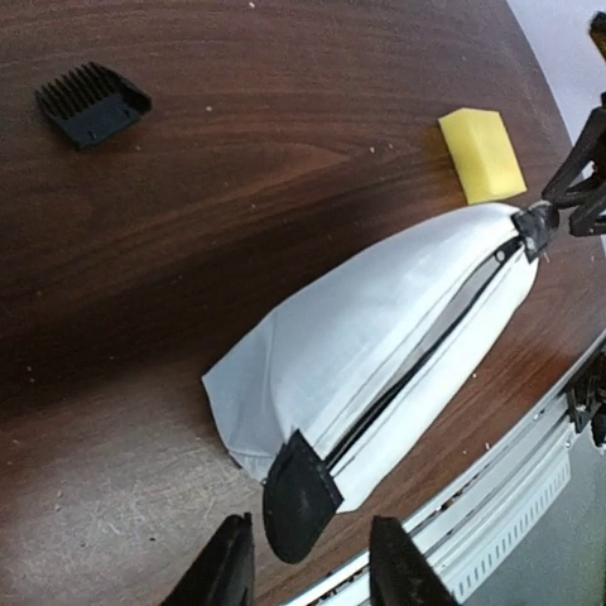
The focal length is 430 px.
Question: Teleop question: on the wrist feed, do I drive up or down to aim at the zipper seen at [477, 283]?
Options: up | down
Answer: up

Question: 8.7 centimetres forward along the gripper axis — would that still leave it short of the black comb?
Options: Yes | No
Answer: Yes

Question: Is the zipper right of the gripper or left of it?
Options: right | left
Answer: right

